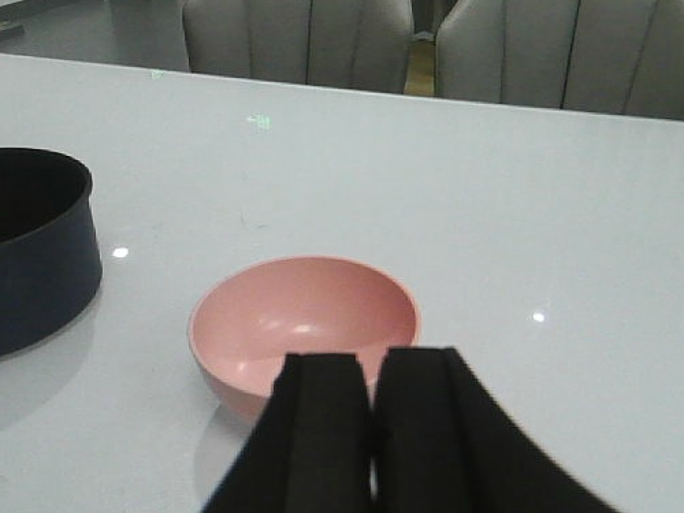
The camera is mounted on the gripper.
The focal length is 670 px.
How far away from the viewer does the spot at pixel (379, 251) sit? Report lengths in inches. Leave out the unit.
22
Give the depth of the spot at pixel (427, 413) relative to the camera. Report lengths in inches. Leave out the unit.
4
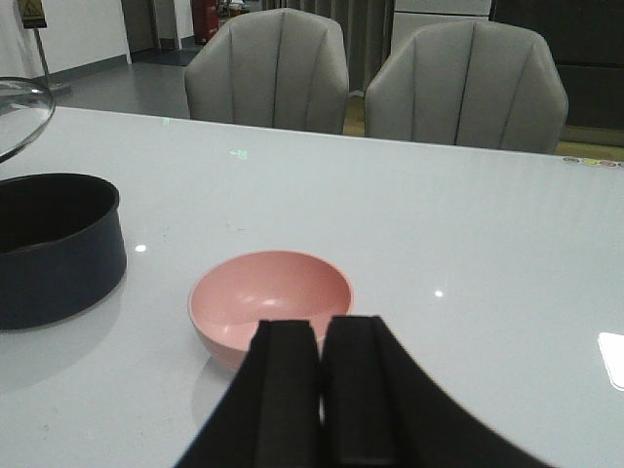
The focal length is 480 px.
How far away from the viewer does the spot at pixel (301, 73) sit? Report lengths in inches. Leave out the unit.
51
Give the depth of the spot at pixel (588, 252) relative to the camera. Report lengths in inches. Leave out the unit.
22
